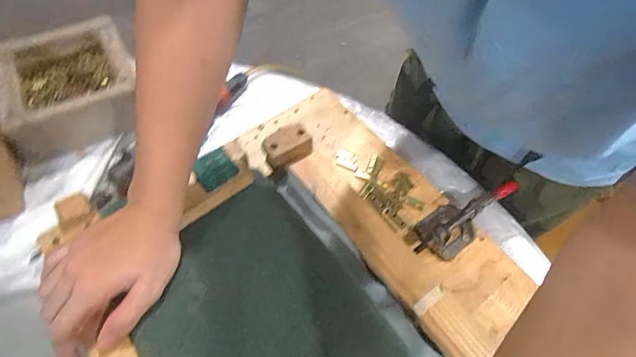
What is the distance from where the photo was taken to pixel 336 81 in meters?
1.792

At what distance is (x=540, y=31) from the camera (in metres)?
0.191

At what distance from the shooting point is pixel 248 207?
43.2 cm

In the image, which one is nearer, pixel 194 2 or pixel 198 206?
pixel 194 2

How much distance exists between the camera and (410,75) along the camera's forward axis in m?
0.646

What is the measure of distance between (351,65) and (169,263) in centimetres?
157.0

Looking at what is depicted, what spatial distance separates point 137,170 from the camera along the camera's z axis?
373 millimetres

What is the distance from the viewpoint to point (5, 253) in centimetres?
44.1

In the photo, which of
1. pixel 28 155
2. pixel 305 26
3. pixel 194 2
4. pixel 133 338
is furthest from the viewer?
pixel 305 26

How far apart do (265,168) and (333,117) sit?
0.135 m

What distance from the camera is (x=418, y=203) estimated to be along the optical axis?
1.648 feet

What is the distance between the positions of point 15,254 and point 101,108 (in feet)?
0.655

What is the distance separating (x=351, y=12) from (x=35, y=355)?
1.735 metres

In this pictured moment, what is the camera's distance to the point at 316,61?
5.824 feet

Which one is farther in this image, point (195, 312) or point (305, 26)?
point (305, 26)

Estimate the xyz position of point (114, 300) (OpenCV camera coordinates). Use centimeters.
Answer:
(-18.9, 11.4, 36.4)

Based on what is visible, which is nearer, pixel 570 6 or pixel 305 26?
pixel 570 6

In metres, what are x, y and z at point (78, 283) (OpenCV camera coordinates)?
(-0.214, 0.094, 0.349)

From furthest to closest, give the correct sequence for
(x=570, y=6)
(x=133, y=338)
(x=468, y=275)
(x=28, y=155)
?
(x=28, y=155) > (x=468, y=275) > (x=133, y=338) > (x=570, y=6)

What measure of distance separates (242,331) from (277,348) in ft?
0.119

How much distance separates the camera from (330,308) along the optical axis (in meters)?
0.368

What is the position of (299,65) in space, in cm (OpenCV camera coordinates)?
(-8.1, -51.0, 175.2)

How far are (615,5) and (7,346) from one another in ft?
1.857
